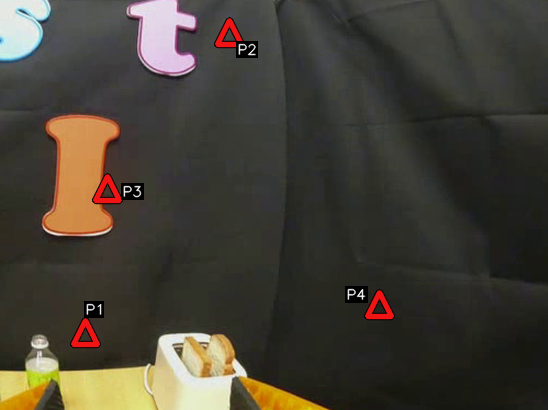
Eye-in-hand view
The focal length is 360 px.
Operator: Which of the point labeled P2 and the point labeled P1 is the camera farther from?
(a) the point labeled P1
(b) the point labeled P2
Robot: (b) the point labeled P2
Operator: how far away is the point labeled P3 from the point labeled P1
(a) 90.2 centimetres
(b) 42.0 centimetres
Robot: (b) 42.0 centimetres
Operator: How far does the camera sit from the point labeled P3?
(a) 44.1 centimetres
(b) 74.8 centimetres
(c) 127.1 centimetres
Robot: (b) 74.8 centimetres
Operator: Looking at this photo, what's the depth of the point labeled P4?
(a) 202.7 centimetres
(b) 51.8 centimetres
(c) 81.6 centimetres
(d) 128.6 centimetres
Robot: (c) 81.6 centimetres
